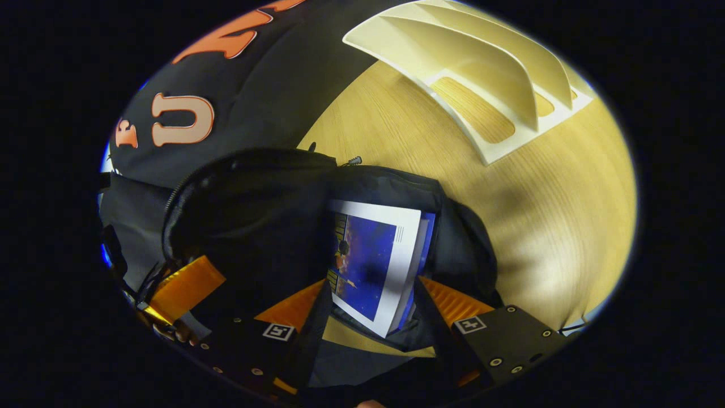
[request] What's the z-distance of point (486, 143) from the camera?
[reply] 6.3 in.
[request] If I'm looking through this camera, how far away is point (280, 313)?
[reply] 3.3 in.
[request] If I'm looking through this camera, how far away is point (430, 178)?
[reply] 8.1 in.
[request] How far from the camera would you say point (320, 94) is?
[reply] 18.1 in.
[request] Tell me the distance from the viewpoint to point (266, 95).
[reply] 15.0 in.
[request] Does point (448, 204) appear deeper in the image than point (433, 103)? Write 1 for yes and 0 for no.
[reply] 0
